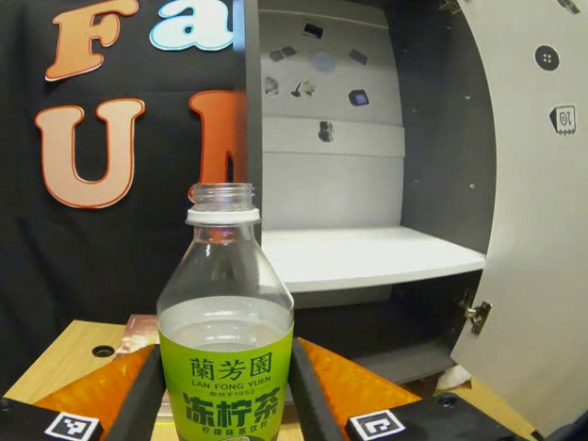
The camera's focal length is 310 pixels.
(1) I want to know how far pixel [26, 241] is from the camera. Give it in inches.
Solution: 24.3 inches
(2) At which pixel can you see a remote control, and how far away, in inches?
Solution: I don't see a remote control.
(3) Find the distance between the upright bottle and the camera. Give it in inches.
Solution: 4.1 inches
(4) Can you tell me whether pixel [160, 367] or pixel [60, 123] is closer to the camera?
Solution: Pixel [160, 367]
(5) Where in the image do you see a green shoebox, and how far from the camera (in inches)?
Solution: I can't see the green shoebox here.
